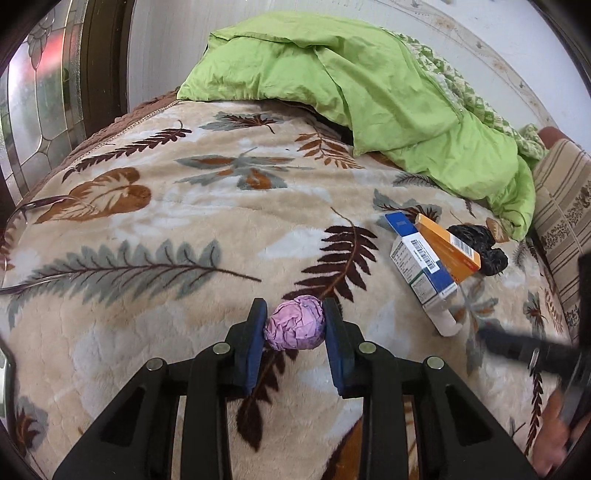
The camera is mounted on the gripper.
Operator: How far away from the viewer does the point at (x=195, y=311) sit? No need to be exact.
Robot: 145 mm
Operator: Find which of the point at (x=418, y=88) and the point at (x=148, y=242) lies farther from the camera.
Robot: The point at (x=418, y=88)
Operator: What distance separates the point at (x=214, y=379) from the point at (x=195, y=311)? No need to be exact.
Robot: 93 mm
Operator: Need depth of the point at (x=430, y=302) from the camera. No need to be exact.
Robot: 191 mm
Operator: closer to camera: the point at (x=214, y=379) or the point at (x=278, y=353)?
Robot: The point at (x=214, y=379)
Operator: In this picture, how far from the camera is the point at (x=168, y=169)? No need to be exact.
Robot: 246 mm
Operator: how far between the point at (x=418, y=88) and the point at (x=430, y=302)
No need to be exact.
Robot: 465 mm
